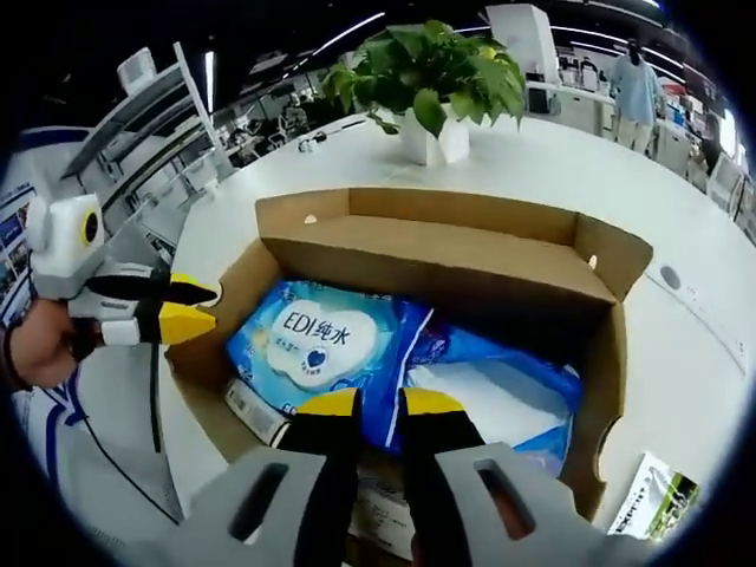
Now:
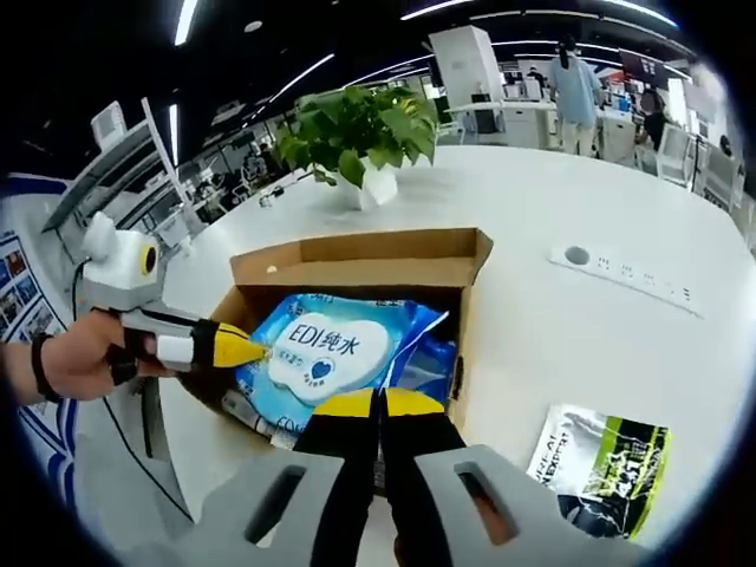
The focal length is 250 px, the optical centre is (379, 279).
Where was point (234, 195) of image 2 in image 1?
[270, 142]
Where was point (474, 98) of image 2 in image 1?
[528, 76]
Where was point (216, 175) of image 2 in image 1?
[253, 121]
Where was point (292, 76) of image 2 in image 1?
[338, 30]
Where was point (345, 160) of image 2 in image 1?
[422, 101]
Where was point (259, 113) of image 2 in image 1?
[301, 65]
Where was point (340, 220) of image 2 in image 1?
[399, 173]
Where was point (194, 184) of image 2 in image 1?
[228, 131]
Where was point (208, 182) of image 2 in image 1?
[244, 129]
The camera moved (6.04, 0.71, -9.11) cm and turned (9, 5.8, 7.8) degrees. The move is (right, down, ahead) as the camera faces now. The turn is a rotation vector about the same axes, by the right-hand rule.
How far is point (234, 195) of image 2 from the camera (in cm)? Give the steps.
In image 1: (270, 142)
Lens distortion: too large to triangulate
Estimated depth ≈ 453.1 cm
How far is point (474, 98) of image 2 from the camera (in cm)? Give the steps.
In image 1: (528, 76)
Lens distortion: too large to triangulate
Estimated depth ≈ 368.4 cm
